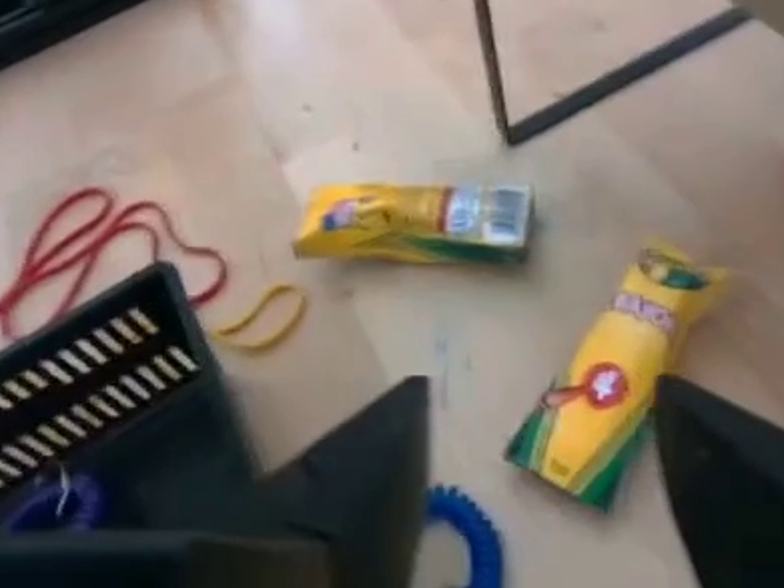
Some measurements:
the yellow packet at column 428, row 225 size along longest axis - 91 millimeters
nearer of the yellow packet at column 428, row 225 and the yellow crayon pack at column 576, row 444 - The yellow crayon pack
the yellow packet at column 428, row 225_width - 30 millimeters
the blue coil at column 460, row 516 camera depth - 211 millimeters
